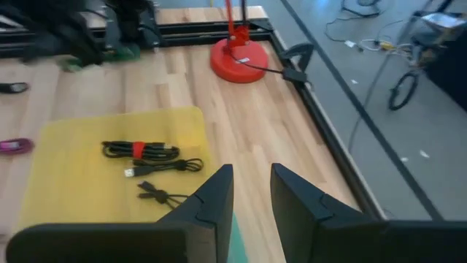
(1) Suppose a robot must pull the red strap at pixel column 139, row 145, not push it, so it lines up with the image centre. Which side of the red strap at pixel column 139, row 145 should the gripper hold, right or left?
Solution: right
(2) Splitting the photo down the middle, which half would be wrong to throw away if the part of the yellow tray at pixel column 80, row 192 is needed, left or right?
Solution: left
